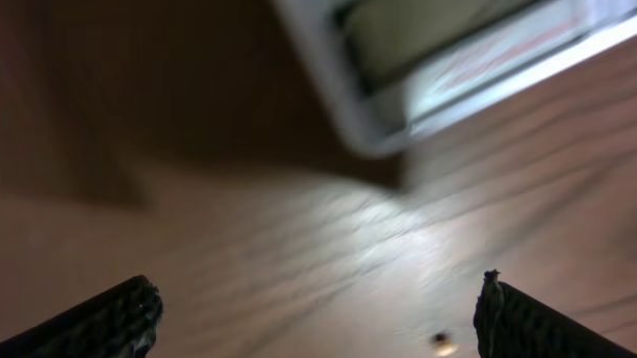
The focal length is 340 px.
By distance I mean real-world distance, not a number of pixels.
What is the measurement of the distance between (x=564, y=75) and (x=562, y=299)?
0.10m

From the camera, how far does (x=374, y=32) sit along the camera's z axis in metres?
0.09

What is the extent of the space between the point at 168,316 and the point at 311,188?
0.08 meters

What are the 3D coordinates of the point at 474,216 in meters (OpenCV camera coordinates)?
(0.061, 0.015, 0.133)

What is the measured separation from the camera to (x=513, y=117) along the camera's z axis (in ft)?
0.39

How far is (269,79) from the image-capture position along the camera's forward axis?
11.0cm

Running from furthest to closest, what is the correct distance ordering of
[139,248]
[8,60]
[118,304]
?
[139,248] → [8,60] → [118,304]

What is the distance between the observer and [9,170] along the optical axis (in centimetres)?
11.5

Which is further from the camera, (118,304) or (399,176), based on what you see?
(399,176)

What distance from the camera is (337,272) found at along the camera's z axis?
138 millimetres

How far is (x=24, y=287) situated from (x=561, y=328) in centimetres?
17.8

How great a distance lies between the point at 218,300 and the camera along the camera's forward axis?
0.14 meters

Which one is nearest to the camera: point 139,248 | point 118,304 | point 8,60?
point 118,304

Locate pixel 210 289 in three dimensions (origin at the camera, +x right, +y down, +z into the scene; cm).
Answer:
(-4.4, 4.5, 13.8)

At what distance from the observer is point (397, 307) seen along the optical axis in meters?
0.15

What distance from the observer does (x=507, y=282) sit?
14.5cm

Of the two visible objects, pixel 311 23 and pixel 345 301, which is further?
pixel 345 301

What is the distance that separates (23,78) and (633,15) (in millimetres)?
181

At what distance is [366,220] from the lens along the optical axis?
0.13m

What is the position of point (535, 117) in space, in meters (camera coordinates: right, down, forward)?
(0.077, -0.022, 0.119)

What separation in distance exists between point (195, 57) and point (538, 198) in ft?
0.44

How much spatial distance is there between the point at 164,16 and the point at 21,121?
60 mm

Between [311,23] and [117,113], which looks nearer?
[311,23]
